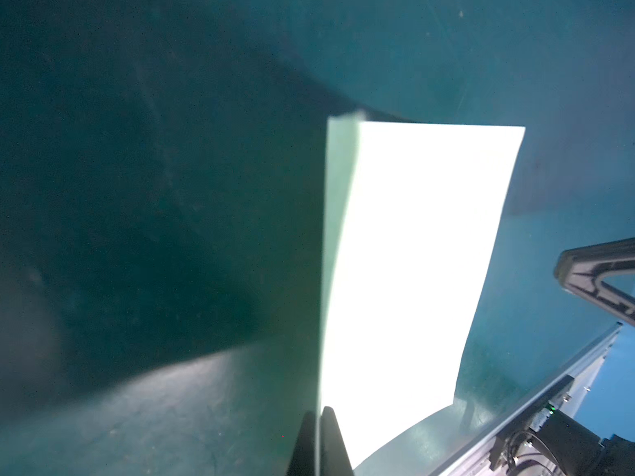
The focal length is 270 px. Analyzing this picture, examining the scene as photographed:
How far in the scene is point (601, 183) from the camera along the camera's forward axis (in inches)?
9.48

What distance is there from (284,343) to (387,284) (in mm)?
58

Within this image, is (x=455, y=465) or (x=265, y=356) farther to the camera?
(x=455, y=465)

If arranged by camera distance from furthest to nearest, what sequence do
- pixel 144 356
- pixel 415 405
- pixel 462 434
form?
pixel 462 434
pixel 415 405
pixel 144 356

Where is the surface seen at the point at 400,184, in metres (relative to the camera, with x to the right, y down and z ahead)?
(0.036, -0.021, 0.120)

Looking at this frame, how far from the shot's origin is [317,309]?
4.71 inches

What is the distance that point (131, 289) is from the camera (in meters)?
0.080

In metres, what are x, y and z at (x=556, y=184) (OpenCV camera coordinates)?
(0.171, -0.036, 0.197)

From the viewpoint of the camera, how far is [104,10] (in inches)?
2.44

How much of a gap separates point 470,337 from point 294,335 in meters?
0.159

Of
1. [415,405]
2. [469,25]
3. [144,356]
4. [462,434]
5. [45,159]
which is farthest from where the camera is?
[462,434]

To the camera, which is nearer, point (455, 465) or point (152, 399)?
point (152, 399)

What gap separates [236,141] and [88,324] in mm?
65

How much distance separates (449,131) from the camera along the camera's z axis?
0.414ft

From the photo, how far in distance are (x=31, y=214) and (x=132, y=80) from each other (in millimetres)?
38

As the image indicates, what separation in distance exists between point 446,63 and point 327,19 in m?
0.056

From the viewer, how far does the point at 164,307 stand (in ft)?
0.285

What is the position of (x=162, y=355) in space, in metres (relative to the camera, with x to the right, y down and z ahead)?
(-0.052, 0.037, 0.091)

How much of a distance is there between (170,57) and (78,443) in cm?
11.3

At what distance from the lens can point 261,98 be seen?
83 mm

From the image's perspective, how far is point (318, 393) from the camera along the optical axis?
0.454 ft

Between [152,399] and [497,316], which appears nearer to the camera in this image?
[152,399]

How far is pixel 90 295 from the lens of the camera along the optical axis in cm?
7.6
